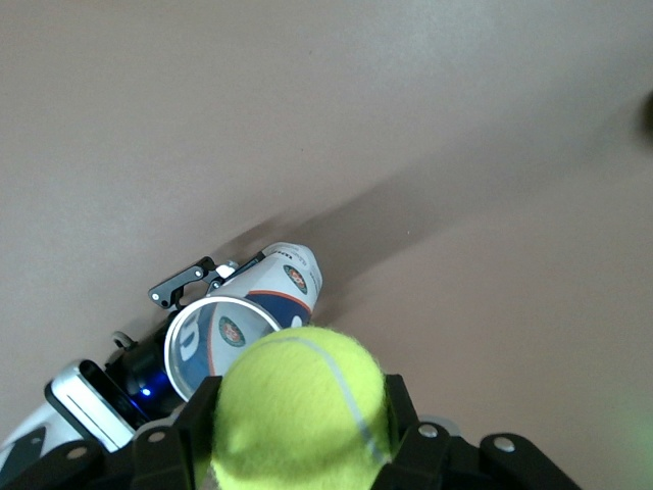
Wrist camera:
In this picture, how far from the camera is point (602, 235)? 411 millimeters
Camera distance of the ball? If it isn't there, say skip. 119 millimeters
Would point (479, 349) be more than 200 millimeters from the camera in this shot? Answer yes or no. Yes
